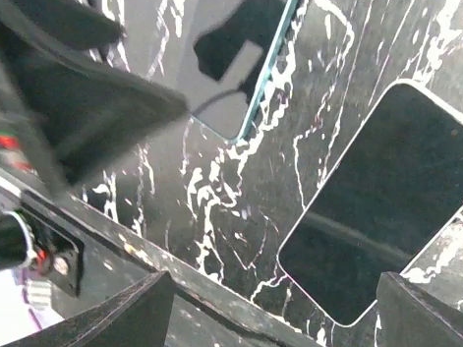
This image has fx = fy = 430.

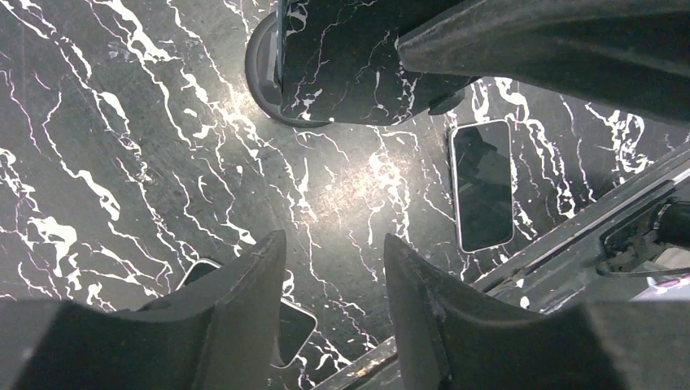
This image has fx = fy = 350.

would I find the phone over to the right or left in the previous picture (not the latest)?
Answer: Right.
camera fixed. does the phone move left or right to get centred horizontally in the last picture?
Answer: Left.
